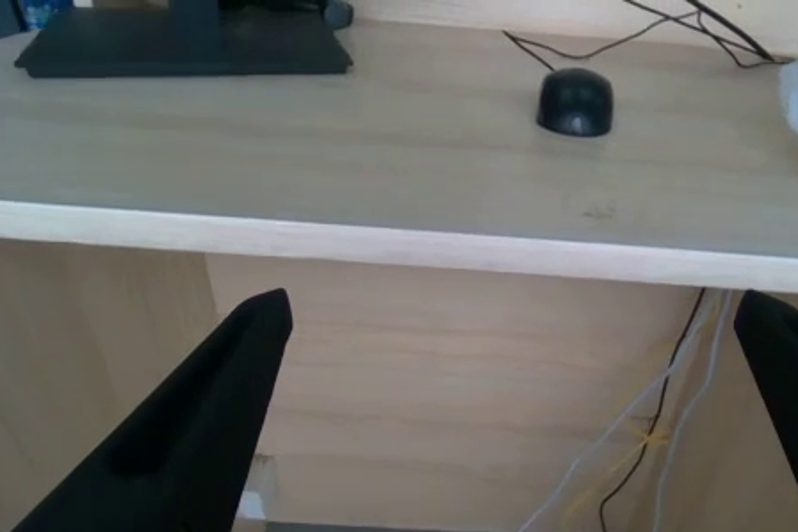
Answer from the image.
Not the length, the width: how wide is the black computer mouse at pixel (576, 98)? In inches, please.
1.8

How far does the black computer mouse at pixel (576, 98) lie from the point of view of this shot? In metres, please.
0.370

